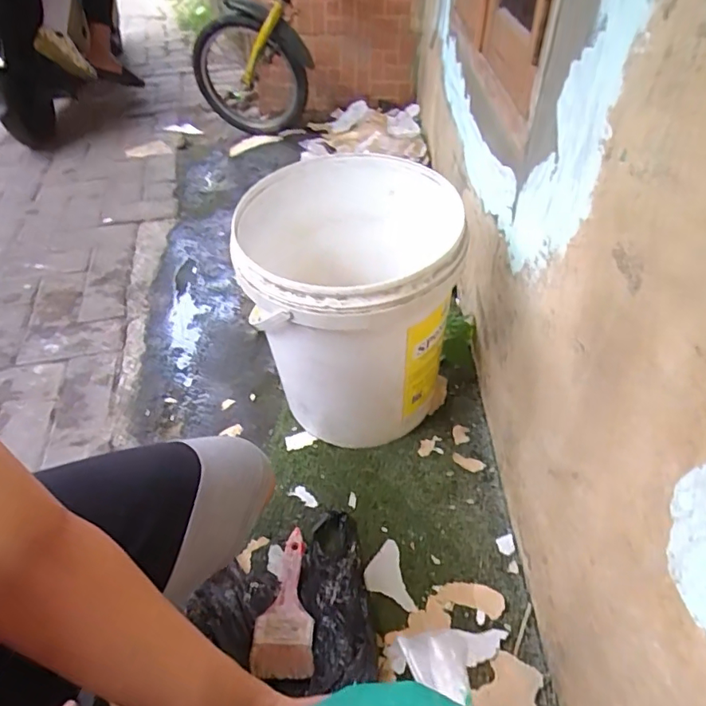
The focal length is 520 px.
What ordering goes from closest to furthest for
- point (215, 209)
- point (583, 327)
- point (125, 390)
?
point (583, 327) → point (125, 390) → point (215, 209)

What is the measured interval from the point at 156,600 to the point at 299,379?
40.2cm

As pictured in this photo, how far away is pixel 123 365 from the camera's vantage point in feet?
3.563

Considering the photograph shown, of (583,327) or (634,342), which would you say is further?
(583,327)

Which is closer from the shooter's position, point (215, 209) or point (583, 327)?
point (583, 327)

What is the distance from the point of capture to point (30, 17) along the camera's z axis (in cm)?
222.3

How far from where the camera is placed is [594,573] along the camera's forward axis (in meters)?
0.497

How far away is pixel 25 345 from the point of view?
1.161 metres

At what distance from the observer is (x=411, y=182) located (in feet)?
2.670

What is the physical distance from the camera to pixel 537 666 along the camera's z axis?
618mm

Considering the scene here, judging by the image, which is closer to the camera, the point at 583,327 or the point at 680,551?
the point at 680,551

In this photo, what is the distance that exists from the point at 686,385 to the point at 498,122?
0.679 meters

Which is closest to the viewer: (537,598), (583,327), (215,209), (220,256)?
(583,327)

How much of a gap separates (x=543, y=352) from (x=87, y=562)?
0.518m

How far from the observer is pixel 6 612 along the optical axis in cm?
35.4

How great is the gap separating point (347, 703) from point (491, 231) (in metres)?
0.746

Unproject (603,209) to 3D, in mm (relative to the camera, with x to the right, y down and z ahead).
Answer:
(234, -133, 486)

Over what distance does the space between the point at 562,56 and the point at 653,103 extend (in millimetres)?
273

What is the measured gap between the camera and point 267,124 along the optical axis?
232.2 cm

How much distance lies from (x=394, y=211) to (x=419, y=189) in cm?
8.6

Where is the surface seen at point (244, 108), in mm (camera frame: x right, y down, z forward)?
(-535, -1201, 2563)

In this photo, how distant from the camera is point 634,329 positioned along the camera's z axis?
1.420 ft

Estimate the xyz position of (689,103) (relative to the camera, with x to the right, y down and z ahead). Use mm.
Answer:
(240, -178, 372)
